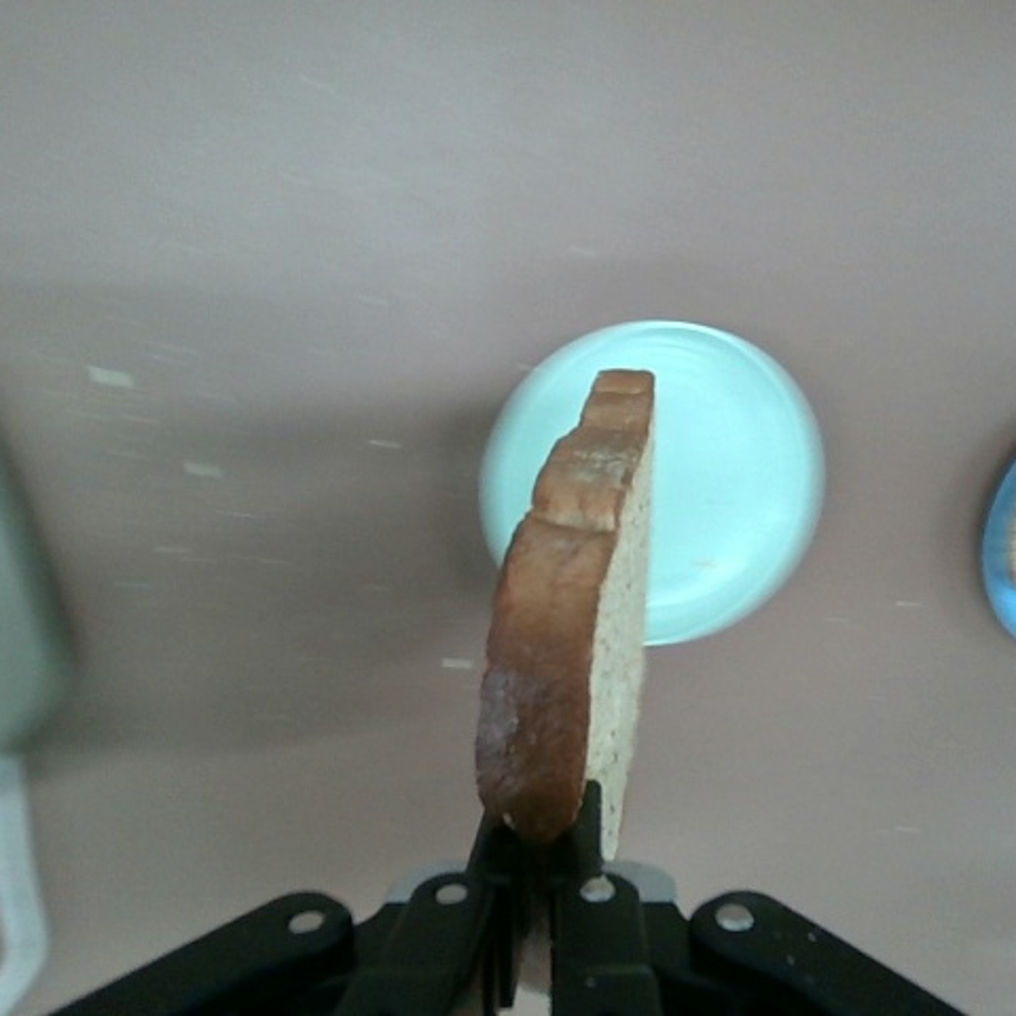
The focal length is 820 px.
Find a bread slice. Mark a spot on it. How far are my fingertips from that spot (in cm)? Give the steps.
Where the fingertips would meet: pixel (544, 827), depth ≈ 16.4 cm
Bread slice: pixel (561, 682), depth ≈ 12.4 cm
Forward = object depth - fingertip depth = 12.4 - 16.4 = -4.0 cm
Right of the fingertips ≈ 0.5 cm
Down from the fingertips ≈ -3.7 cm
Distance = √(forward² + right² + down²) = √((-4.0)² + 0.5² + (-3.7)²) = 5.5 cm
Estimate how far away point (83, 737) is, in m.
0.494
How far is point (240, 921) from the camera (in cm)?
11.0
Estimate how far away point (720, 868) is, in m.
0.605
